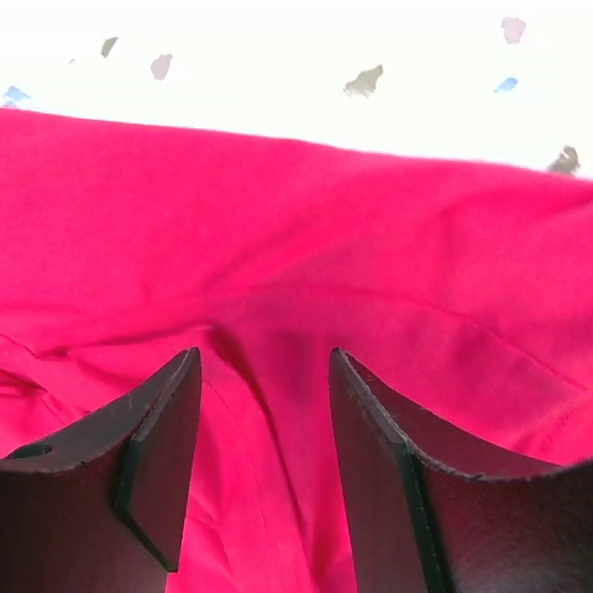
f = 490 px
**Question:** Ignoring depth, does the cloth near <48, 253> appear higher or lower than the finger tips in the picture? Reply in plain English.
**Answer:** The cloth near <48, 253> is higher in the picture.

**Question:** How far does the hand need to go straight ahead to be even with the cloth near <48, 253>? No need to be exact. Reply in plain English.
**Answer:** Looks like 5 centimetres.

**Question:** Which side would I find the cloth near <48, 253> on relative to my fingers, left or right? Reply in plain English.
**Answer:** Looks like left.

